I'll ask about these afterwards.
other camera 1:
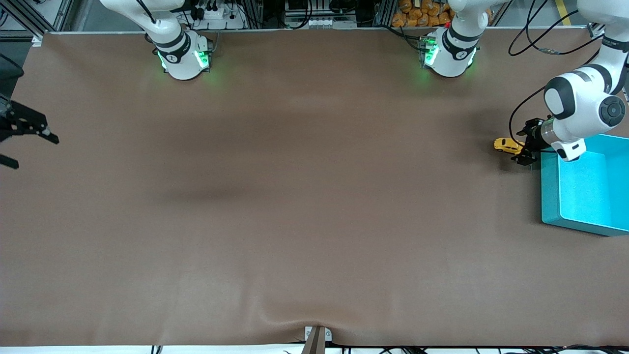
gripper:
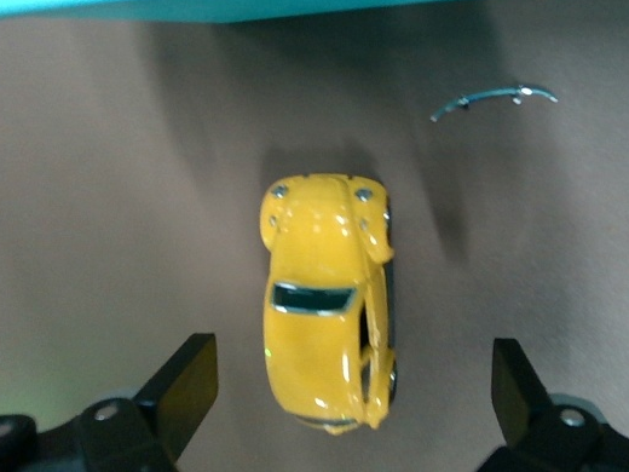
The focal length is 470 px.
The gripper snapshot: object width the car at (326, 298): 2.0 inches
